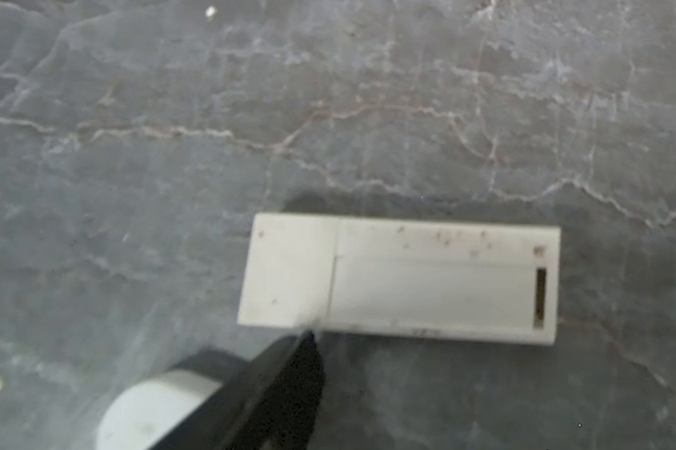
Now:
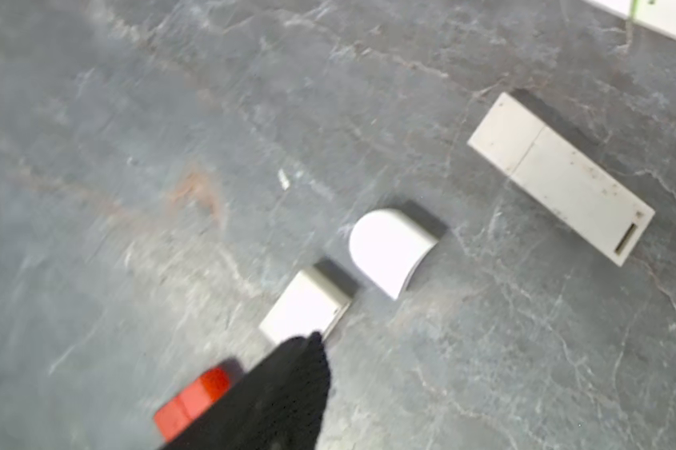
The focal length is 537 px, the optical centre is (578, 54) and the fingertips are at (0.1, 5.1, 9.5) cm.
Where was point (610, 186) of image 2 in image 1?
[481, 240]
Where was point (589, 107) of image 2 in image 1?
[455, 114]
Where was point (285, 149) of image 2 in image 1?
out of view
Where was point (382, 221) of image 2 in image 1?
[151, 397]
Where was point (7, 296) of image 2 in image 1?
out of view
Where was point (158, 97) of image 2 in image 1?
out of view
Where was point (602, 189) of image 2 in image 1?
[469, 252]
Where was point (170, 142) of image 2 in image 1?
out of view
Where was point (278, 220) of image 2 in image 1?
out of view
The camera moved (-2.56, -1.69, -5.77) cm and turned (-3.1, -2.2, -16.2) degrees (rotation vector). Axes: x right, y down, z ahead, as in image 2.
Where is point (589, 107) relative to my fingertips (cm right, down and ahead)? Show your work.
In image 1: (455, 114)
Lens distortion: small
Without the rotation = (455, 114) rotated by (3.1, 2.2, 16.2) degrees = (469, 51)
Parallax in x = 469 - 589 = -120 px
Pixels from centre = 469 - 578 = -109 px
Depth = (focal length × move right - pixels from centre × move ahead) / parallax = (537 × (-2.56) - (-109) × (-5.77)) / (-120) = (-1374.72 - 628.93) / (-120) = -2003.65 / (-120) = 16.7 cm
Right of the camera ≈ 0.3 cm
Down from the camera ≈ 1.5 cm
Offset = (right, down, depth) - fingertips = (0.3, 1.5, 16.7) - (0.1, 5.1, 9.5) = (0.2, -3.6, 7.2) cm
Between the fingers? no
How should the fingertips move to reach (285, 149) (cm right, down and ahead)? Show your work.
In image 1: out of view, so can't triangulate
Depth ≈ 16.4 cm
Right of the camera ≈ -9.0 cm
Down from the camera ≈ 2.7 cm
Offset = (right, down, depth) - fingertips = (-9.0, 2.7, 16.4) - (0.1, 5.1, 9.5) = (-9.1, -2.4, 6.9) cm
Between the fingers? no
